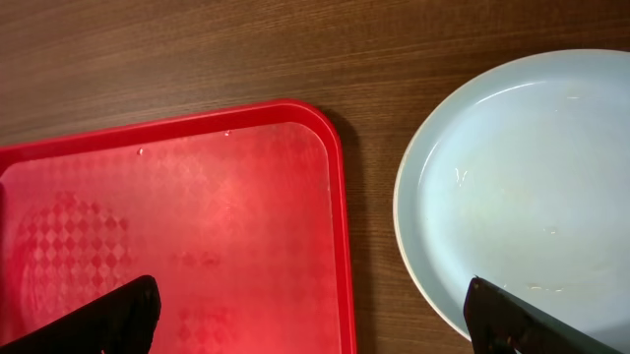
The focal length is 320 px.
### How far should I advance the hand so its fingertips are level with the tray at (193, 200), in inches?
6.9 in

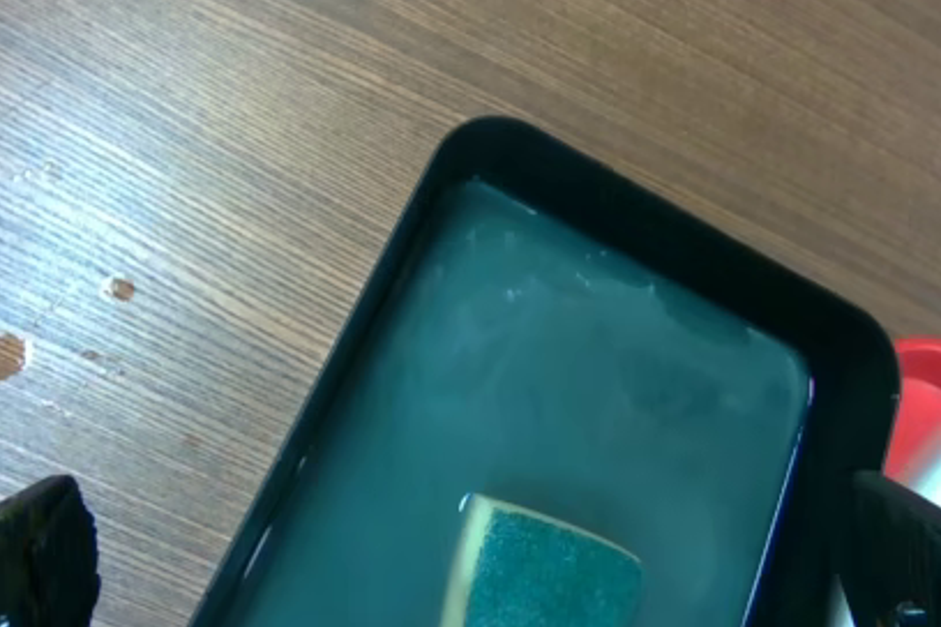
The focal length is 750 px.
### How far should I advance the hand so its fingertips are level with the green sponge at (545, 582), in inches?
3.6 in

